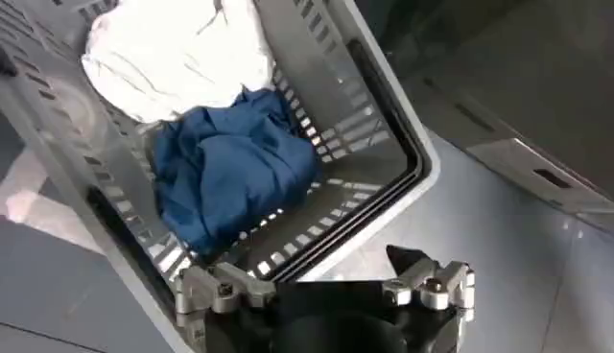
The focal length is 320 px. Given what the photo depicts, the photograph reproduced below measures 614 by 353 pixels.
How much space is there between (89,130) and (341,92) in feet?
0.66

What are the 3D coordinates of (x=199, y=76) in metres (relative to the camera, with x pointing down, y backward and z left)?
(-0.086, -0.270, 0.090)

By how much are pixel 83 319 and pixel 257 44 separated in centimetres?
27.9

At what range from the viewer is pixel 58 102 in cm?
22.8

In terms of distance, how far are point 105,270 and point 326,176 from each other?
0.21m

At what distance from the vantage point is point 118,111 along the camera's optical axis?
28.0cm

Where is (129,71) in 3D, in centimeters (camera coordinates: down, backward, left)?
(-8.6, -25.5, 14.3)

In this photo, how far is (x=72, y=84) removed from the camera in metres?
0.26

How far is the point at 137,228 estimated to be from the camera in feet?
0.72

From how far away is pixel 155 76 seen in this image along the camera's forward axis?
0.26 meters

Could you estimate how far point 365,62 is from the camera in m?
0.21

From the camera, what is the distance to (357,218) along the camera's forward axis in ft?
0.70

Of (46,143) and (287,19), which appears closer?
(46,143)

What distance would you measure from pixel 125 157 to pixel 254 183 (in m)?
0.12

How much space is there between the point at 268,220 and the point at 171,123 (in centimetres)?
12.3

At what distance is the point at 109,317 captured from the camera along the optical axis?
27.2cm

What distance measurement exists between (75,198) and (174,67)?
140 millimetres

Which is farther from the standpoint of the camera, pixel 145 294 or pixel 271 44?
pixel 271 44

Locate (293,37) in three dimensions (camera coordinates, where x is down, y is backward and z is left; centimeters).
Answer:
(-11.3, -25.5, 1.0)

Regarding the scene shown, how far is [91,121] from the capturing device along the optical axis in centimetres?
25.7

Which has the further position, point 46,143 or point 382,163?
point 382,163
